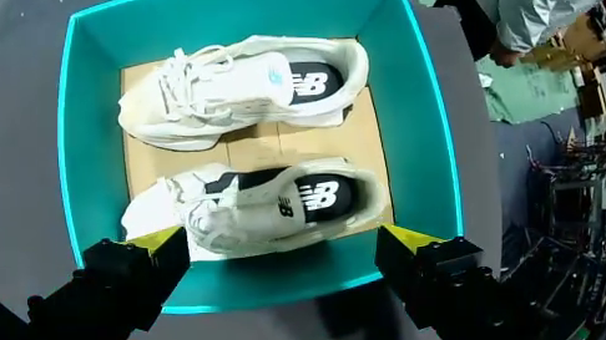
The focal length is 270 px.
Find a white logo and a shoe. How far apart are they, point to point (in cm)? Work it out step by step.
White logo: at (319, 197), depth ≈ 24.6 cm
Shoe: at (236, 214), depth ≈ 23.4 cm
Offset in the image plane ≈ 7.9 cm
Depth offset = 24.6 - 23.4 = 1.2 cm
Distance = sqrt(offset in the image plane^2 + depth offset^2) = sqrt(7.9^2 + 1.2^2) = 8.0 cm
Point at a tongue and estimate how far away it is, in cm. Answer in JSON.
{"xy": [258, 77], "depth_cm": 26.3}
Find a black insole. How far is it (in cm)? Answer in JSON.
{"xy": [317, 81], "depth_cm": 33.6}
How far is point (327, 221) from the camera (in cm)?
24.2
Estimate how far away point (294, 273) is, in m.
0.22
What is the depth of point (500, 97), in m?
1.33
